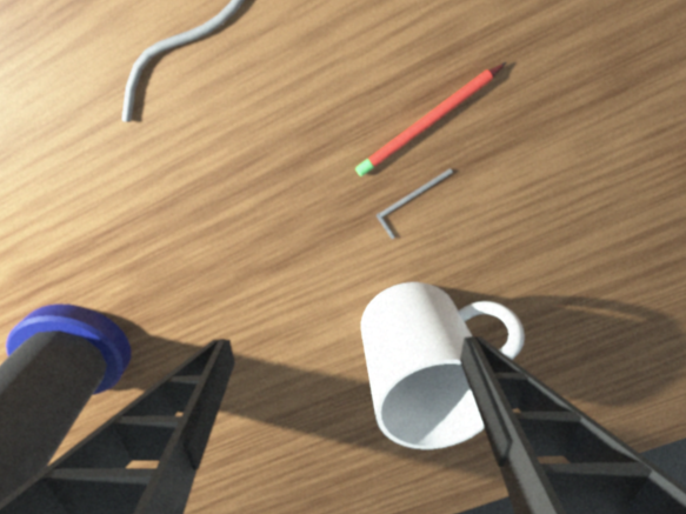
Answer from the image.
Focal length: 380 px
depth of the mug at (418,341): 26.5 cm
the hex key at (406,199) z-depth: 29.4 cm
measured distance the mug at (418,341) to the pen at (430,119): 15.4 cm
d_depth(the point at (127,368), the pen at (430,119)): 9.2 cm
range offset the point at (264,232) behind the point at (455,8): 6.0 cm
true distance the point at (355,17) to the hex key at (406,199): 12.4 cm
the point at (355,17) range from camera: 24.1 cm
